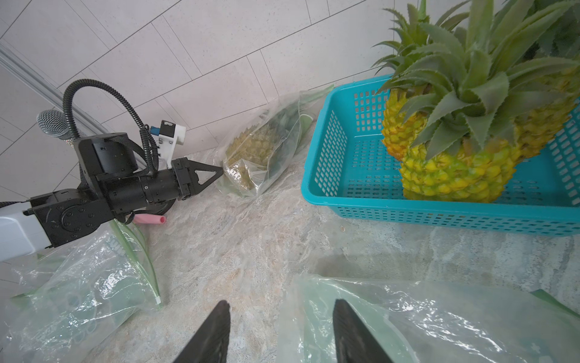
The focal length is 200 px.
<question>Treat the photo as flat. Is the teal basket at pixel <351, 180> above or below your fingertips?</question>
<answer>Above.</answer>
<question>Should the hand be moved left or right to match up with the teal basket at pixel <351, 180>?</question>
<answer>Right.</answer>
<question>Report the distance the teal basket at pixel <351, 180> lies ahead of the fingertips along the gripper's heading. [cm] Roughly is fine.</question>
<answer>32 cm.</answer>
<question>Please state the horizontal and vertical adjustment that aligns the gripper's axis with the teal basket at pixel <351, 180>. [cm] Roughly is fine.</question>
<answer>Right by 14 cm, down by 8 cm.</answer>
